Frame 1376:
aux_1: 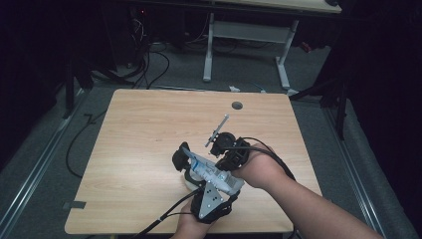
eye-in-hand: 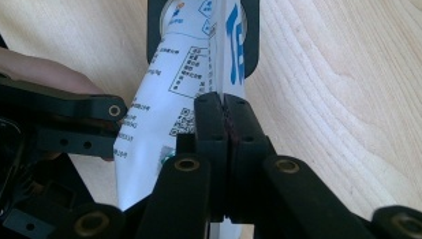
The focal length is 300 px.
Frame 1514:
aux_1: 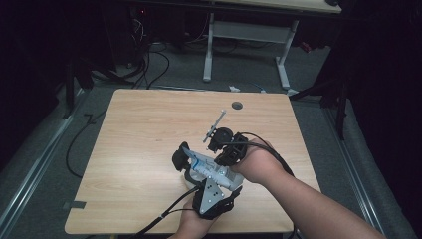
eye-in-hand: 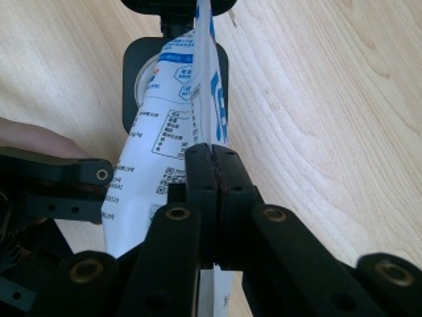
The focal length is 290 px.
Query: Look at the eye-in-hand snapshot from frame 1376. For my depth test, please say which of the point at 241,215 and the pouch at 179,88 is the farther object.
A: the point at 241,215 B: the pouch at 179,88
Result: B
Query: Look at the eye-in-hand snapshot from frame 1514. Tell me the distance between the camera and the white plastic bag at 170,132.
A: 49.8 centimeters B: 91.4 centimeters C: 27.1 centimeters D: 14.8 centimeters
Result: D
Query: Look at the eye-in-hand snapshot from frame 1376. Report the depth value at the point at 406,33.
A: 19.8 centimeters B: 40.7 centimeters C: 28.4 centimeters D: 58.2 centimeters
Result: C
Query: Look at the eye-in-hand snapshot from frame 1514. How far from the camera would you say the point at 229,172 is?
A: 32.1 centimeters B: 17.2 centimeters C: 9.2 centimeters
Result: C
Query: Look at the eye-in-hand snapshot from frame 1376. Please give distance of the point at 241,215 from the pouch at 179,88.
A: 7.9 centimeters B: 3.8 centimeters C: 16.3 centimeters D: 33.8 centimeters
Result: A
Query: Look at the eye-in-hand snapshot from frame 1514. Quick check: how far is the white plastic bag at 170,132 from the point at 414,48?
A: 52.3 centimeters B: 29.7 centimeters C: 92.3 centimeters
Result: B
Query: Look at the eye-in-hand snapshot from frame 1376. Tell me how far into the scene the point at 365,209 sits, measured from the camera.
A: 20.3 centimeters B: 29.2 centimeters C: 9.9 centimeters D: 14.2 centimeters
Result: B
